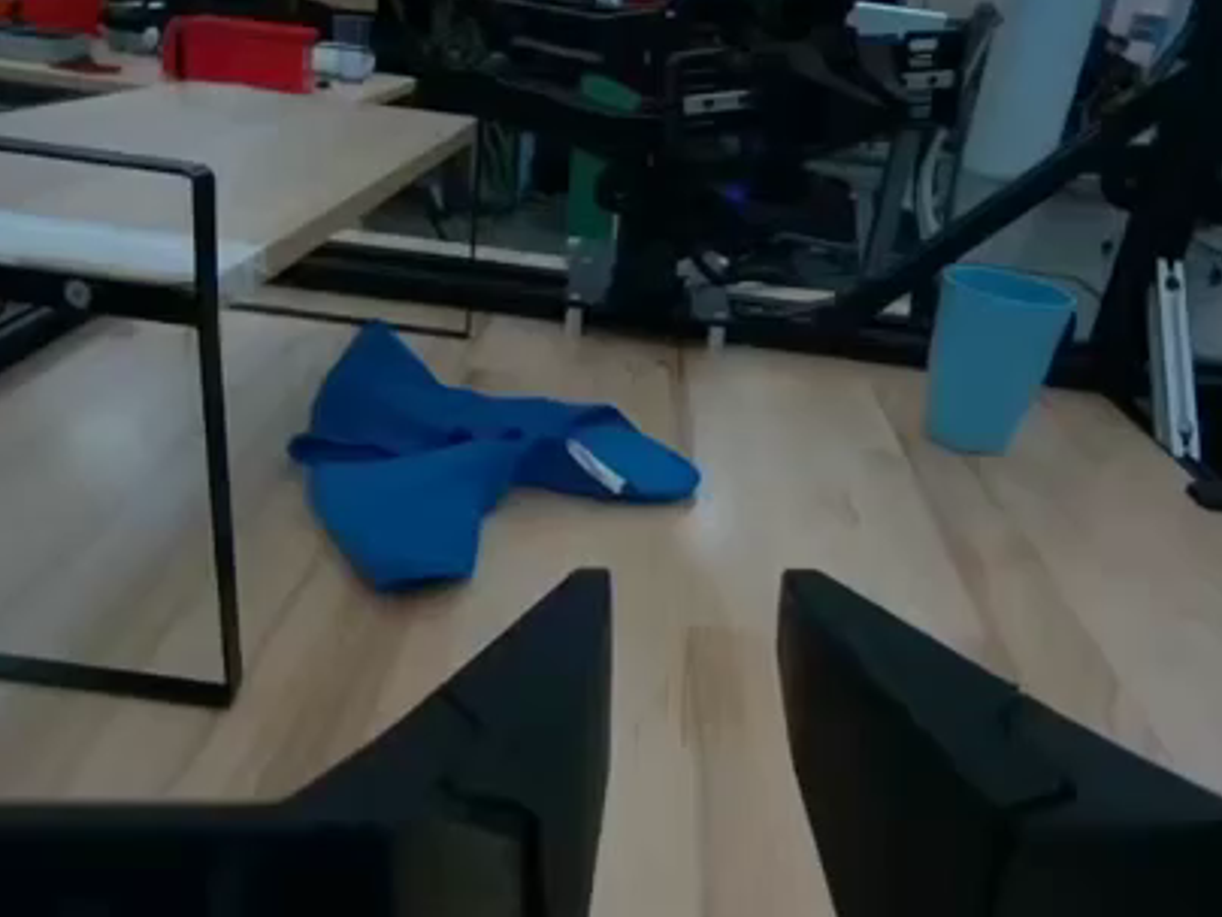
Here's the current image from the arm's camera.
Left/right direction to push the blue cup to the blue cloth near (418, 449): left.
The way the blue cloth near (418, 449) must go, vertically in the frame, to land at the blue cup is up.
